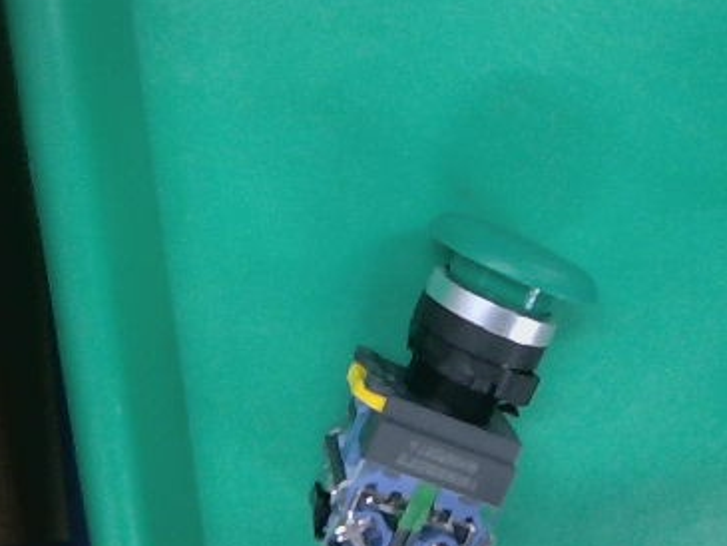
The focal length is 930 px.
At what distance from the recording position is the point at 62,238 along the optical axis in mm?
172

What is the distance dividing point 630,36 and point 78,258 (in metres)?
0.135

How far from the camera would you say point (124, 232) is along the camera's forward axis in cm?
18.7

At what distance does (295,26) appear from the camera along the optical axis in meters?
0.205

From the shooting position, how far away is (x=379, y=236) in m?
0.217

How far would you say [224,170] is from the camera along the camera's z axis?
20.9 centimetres

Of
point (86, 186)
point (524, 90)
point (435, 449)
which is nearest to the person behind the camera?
point (86, 186)

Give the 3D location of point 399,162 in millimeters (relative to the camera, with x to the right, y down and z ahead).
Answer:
(8, -26, 215)

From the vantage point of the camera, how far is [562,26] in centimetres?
21.5

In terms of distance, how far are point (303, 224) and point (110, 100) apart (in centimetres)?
5.2

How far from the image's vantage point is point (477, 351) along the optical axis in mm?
196

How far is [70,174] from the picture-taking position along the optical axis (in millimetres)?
171

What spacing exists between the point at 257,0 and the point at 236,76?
0.056 ft

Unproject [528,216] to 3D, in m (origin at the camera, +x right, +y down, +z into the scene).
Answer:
(0.040, -0.014, 0.222)

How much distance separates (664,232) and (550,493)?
72 millimetres

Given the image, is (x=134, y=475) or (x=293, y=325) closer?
(x=134, y=475)

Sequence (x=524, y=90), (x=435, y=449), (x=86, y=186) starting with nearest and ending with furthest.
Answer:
(x=86, y=186) → (x=435, y=449) → (x=524, y=90)

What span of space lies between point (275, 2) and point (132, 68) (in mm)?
35

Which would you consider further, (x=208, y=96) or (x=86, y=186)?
(x=208, y=96)

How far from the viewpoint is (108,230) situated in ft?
0.595

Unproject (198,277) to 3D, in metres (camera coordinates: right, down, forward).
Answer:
(-0.037, 0.001, 0.210)

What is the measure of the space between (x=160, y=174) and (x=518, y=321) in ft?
0.274
